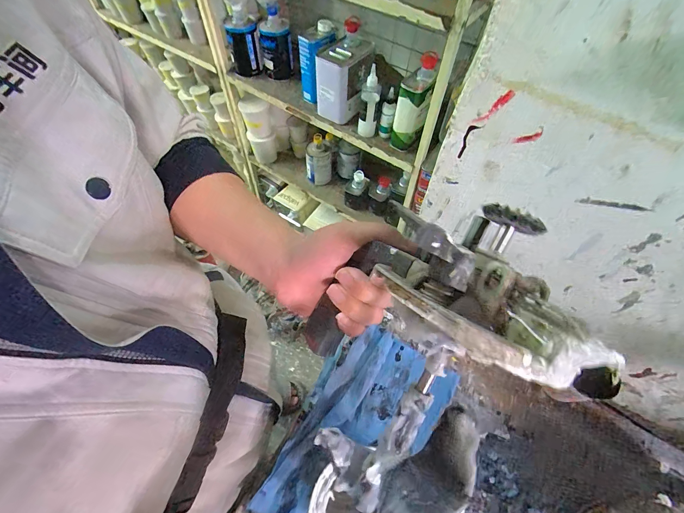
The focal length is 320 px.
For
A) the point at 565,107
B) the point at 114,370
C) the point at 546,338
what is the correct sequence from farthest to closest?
the point at 565,107, the point at 114,370, the point at 546,338

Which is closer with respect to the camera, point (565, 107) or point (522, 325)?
point (522, 325)

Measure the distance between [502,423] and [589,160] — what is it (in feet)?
1.19

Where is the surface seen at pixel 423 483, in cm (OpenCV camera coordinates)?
(5.0, 13.7, 19.4)

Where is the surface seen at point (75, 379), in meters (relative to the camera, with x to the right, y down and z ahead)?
(-0.179, 0.082, 0.215)

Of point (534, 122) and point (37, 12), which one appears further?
point (534, 122)

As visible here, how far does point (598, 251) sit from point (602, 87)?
168mm

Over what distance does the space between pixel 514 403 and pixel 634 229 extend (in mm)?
294

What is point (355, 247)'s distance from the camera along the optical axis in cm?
26.8

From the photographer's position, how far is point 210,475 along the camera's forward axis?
32.9 centimetres

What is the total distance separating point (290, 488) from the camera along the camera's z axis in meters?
0.41

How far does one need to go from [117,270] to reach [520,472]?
51.3 centimetres

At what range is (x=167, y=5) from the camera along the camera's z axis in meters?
0.90

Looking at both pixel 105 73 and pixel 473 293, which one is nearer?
pixel 473 293

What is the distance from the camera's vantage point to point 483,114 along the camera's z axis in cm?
30.7

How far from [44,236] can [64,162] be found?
1.98 inches

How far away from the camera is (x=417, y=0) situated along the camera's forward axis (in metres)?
0.46

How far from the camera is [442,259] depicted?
0.560 feet

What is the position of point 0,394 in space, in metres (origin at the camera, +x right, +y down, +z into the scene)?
(-0.187, 0.076, 0.175)

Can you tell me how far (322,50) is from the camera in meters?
0.76

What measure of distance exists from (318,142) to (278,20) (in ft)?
1.29

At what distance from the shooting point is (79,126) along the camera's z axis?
0.19 m

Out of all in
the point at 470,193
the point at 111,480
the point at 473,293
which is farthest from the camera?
the point at 470,193
